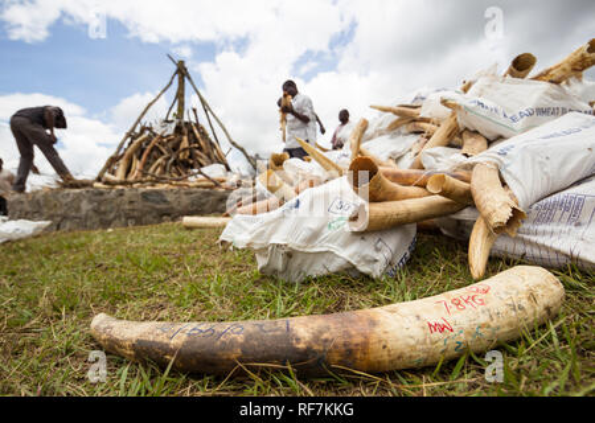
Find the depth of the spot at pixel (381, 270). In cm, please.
153 cm
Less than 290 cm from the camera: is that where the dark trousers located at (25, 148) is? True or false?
false
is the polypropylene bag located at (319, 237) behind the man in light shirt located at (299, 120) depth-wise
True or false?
false
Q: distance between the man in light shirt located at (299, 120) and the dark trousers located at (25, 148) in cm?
373 cm
